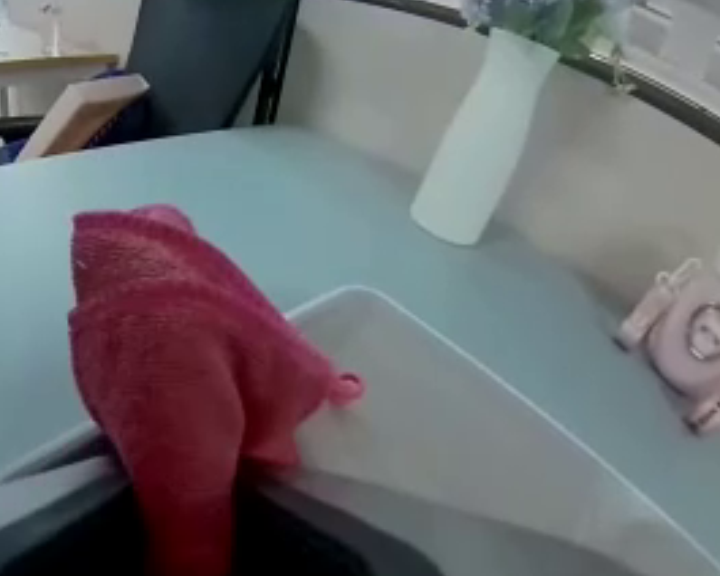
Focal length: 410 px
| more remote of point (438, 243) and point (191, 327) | Point (438, 243) |
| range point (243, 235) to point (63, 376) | 216 mm |
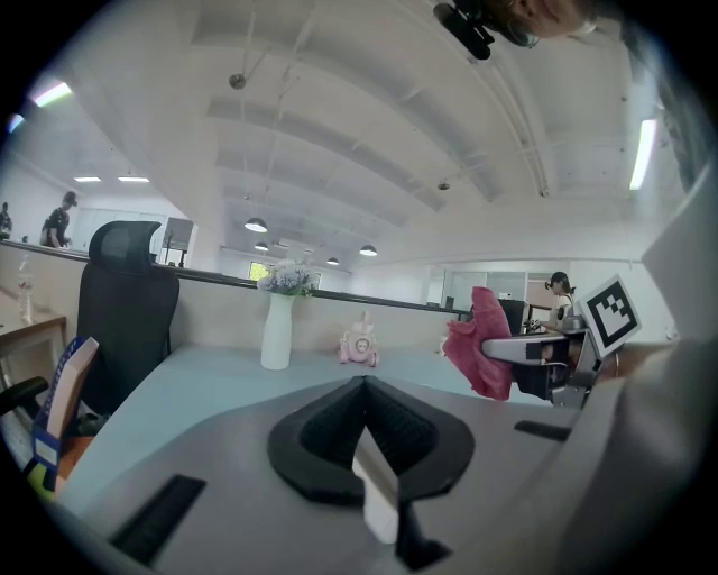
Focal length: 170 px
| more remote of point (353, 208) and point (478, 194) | Point (353, 208) |
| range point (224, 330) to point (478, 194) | 4352 mm |
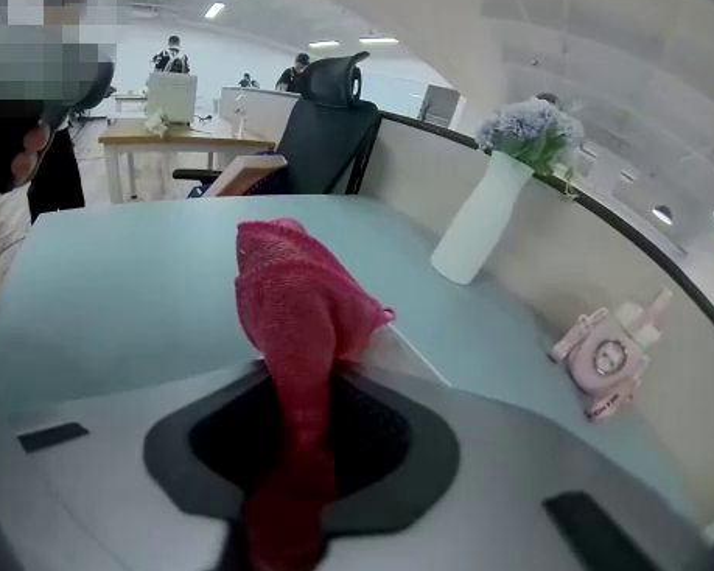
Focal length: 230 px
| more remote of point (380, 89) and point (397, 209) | Point (380, 89) |
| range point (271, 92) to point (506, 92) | 5386 mm |
